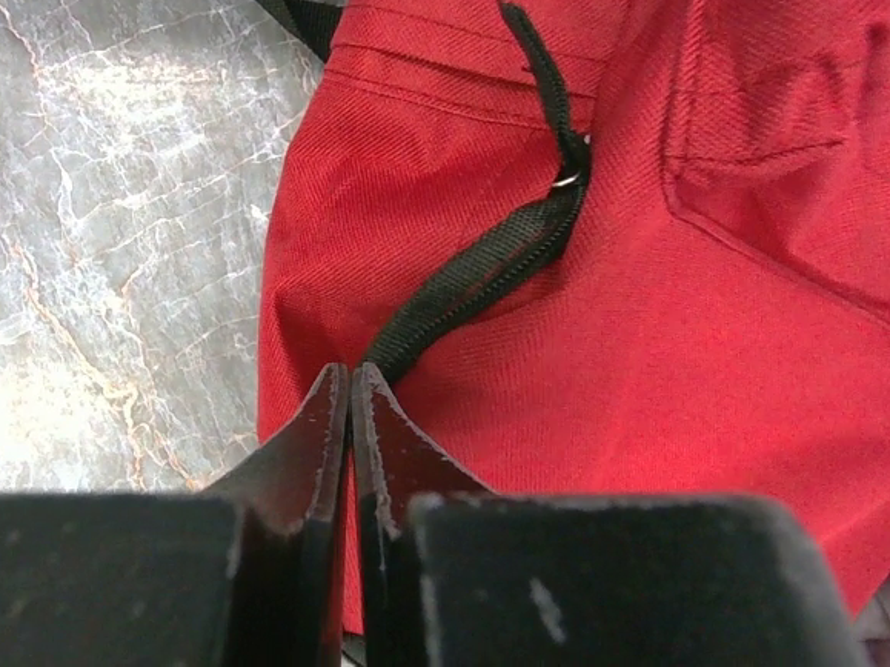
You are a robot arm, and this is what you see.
Question: In 3D, how far are the fingertips from the red fabric at <752, 345>?
Answer: 12.0 centimeters

